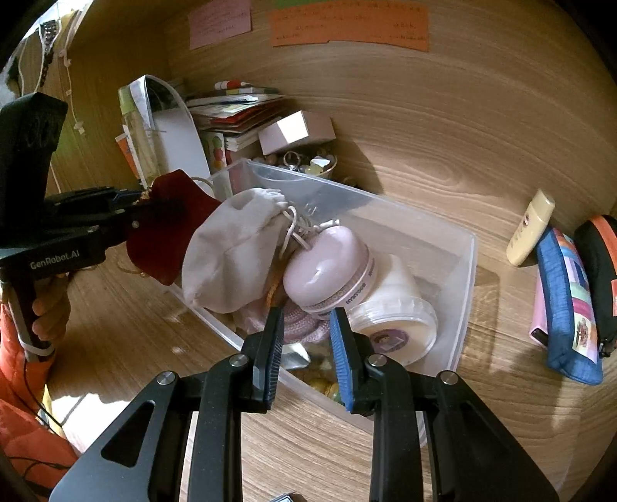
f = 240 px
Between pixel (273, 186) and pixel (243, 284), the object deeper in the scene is pixel (273, 186).
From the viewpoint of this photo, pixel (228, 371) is 7.0 cm away.
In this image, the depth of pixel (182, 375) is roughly 16.5 cm.
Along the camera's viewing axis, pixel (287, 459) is 12.0 cm out.
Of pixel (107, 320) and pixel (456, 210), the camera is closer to pixel (107, 320).
